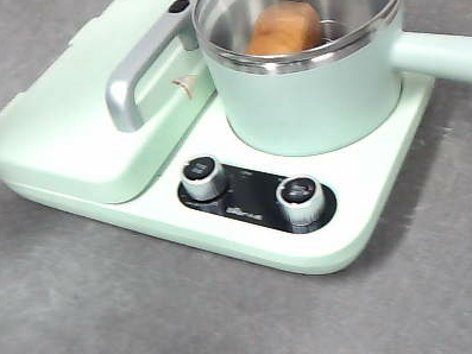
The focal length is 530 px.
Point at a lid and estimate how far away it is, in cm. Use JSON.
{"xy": [228, 24], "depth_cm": 42.4}
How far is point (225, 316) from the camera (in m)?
0.422
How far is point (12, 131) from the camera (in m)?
0.473
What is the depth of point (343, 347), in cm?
38.5
